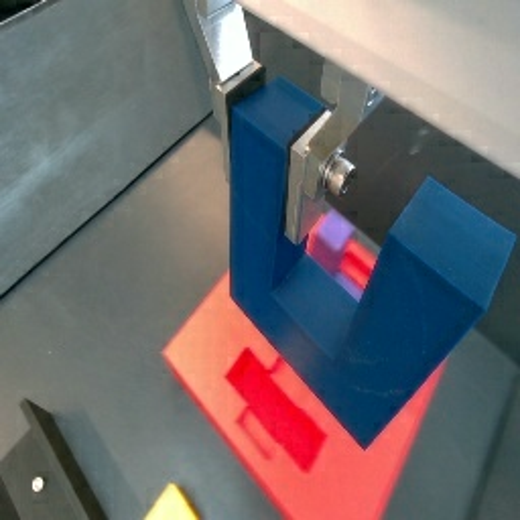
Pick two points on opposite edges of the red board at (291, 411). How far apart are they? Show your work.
Real size: about 24.7 cm
Edge pixels: (165, 357), (404, 460)
Apparent size = sqrt((404 - 165)^2 + (460 - 357)^2) = 260 px
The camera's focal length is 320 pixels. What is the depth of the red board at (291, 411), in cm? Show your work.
Distance from the camera = focal length * real size / apparent size = 320 * 24.7 / 260 = 30.4 cm
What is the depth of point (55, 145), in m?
0.441
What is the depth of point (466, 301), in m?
0.088
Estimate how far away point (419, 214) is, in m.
0.101
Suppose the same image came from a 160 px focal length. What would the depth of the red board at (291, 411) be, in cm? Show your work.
Distance from the camera = focal length * real size / apparent size = 160 * 24.7 / 260 = 15.2 cm
